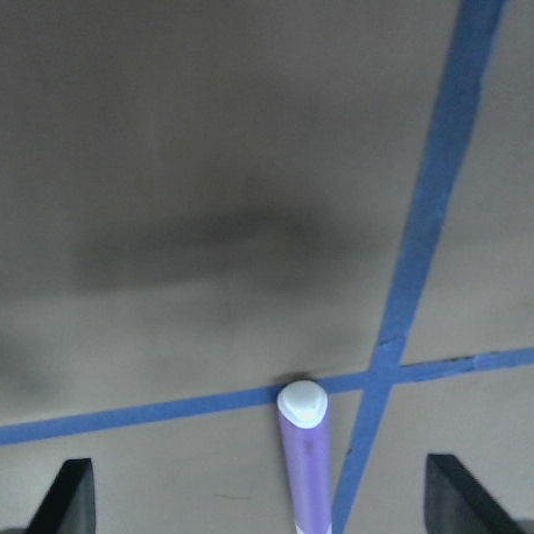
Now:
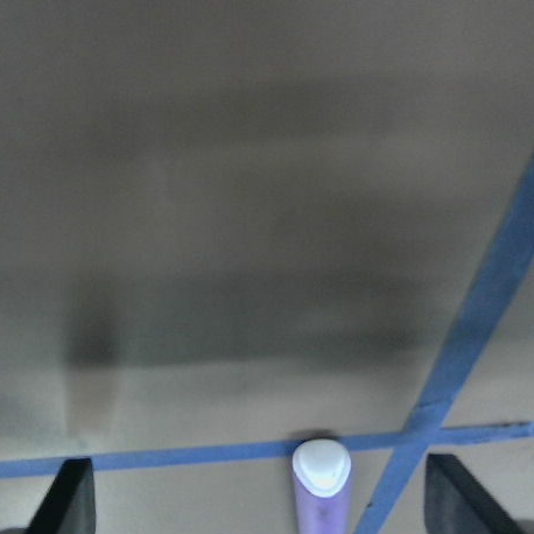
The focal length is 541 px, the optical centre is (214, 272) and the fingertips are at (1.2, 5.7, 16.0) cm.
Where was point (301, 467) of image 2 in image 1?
[285, 406]
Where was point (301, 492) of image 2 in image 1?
[287, 430]
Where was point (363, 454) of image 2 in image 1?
[338, 397]
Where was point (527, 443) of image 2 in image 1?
[475, 377]
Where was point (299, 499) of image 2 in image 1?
[286, 439]
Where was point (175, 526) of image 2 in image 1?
[177, 488]
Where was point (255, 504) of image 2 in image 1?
[247, 455]
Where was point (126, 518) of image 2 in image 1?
[130, 480]
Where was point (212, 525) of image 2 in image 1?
[209, 482]
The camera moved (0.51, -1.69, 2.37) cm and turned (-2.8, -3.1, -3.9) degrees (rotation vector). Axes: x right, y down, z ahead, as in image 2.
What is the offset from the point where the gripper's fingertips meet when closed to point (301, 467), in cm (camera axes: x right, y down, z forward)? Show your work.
Match in image 1: (285, 406)
Lens distortion: small
Corrected for the turn = (285, 406) rotated by (2.8, 3.1, 3.9) degrees = (306, 385)
Shift in y = 385 - 467 = -82 px
Pixels from centre = 385 - 272 = 113 px
Depth = (focal length * move down - pixels from centre * move ahead) / shift = (541 * (-1.69) - 113 * 2.37) / (-82) = (-914.29 - 267.81) / (-82) = -1182.1 / (-82) = 14.4 cm
Right of the camera = (x - centre x) * depth / focal length = (301 - 214) * 14.4 / 541 = 2.3 cm
Down from the camera = (y - centre y) * depth / focal length = (467 - 272) * 14.4 / 541 = 5.2 cm
Offset = (right, down, depth) - fingertips = (2.3, 5.2, 14.4) - (1.2, 5.7, 16.0) = (1.1, -0.5, -1.6) cm
Would closing now pinch that exact spot? yes
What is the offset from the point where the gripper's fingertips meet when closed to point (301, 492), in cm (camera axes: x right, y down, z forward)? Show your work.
Match in image 1: (287, 430)
Lens distortion: small
Corrected for the turn = (287, 430) rotated by (2.8, 3.1, 3.9) degrees = (306, 408)
Shift in y = 408 - 492 = -84 px
Pixels from centre = 408 - 272 = 136 px
Depth = (focal length * move down - pixels from centre * move ahead) / shift = (541 * (-1.69) - 136 * 2.37) / (-84) = (-914.29 - 322.32) / (-84) = -1236.61 / (-84) = 14.7 cm
Right of the camera = (x - centre x) * depth / focal length = (301 - 214) * 14.7 / 541 = 2.4 cm
Down from the camera = (y - centre y) * depth / focal length = (492 - 272) * 14.7 / 541 = 6.0 cm
Offset = (right, down, depth) - fingertips = (2.4, 6.0, 14.7) - (1.2, 5.7, 16.0) = (1.2, 0.3, -1.3) cm
Would closing now pinch that exact spot? yes
